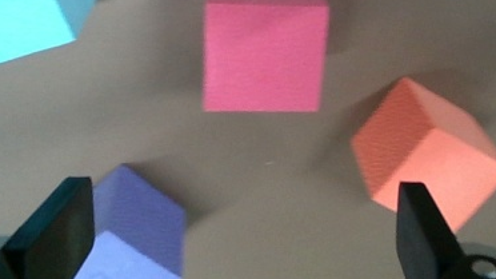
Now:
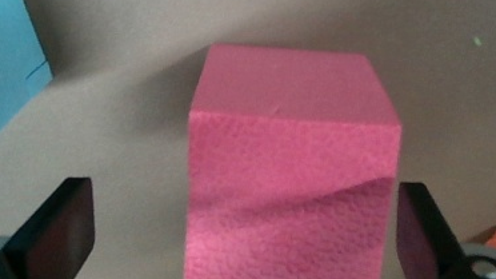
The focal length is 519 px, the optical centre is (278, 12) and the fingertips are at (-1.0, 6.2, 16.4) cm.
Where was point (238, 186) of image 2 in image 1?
[234, 45]
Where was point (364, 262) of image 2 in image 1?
[310, 88]
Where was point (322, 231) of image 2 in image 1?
[284, 70]
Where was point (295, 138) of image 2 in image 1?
[267, 15]
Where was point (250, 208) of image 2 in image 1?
[241, 58]
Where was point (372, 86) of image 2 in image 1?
out of view
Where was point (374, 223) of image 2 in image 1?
[314, 65]
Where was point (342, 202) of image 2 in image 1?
[295, 53]
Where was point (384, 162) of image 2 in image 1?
[320, 28]
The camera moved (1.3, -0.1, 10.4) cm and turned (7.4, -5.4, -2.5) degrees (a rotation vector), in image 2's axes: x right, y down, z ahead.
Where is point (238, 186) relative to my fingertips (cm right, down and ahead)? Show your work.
In image 1: (234, 45)
Lens distortion: small
Corrected for the turn = (234, 45) rotated by (-7.4, 5.4, 2.5) degrees = (280, 112)
Shift in y = 112 - 186 = -74 px
Pixels from centre = 112 - 12 = 100 px
Depth = (focal length · move down - pixels from centre · move ahead) / shift = (519 · (-0.1) - 100 · 10.4) / (-74) = (-51.9 - 1040) / (-74) = -1091.9 / (-74) = 14.8 cm
Right of the camera = (x - centre x) · depth / focal length = (238 - 278) · 14.8 / 519 = -1.1 cm
Down from the camera = (y - centre y) · depth / focal length = (186 - 12) · 14.8 / 519 = 5.0 cm
From the fingertips = (right, down, depth) - fingertips = (-1.1, 5.0, 14.8) - (-1.0, 6.2, 16.4) = (-0.1, -1.2, -1.6) cm
Would the fingertips close on that exact spot? maybe
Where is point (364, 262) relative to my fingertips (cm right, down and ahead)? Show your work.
In image 1: (310, 88)
Lens distortion: small
Corrected for the turn = (310, 88) rotated by (-7.4, 5.4, 2.5) degrees = (356, 162)
Shift in y = 162 - 262 = -100 px
Pixels from centre = 162 - 12 = 150 px
Depth = (focal length · move down - pixels from centre · move ahead) / shift = (519 · (-0.1) - 150 · 10.4) / (-100) = (-51.9 - 1560) / (-100) = -1611.9 / (-100) = 16.1 cm
Right of the camera = (x - centre x) · depth / focal length = (364 - 278) · 16.1 / 519 = 2.7 cm
Down from the camera = (y - centre y) · depth / focal length = (262 - 12) · 16.1 / 519 = 7.8 cm
From the fingertips = (right, down, depth) - fingertips = (2.7, 7.8, 16.1) - (-1.0, 6.2, 16.4) = (3.7, 1.6, -0.3) cm
Would the fingertips close on that exact spot? maybe
